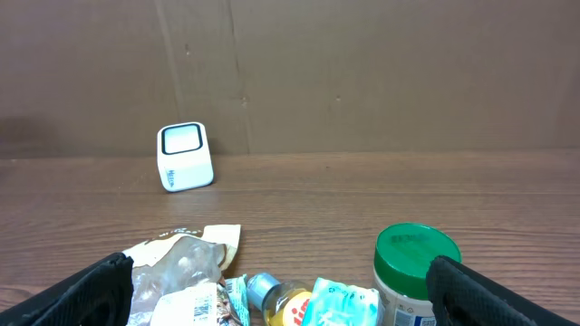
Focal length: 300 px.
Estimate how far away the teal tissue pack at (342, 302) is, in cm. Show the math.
True size ≈ 5.0 cm
Endpoints: (310, 302), (380, 302)
Apparent size = 380 − 310 = 70 px
Depth = focal length × true size ÷ apparent size = 300 × 5.0 ÷ 70 = 21.4 cm
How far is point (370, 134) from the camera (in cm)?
60.6
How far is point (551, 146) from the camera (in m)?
0.568
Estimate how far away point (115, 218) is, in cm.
46.2
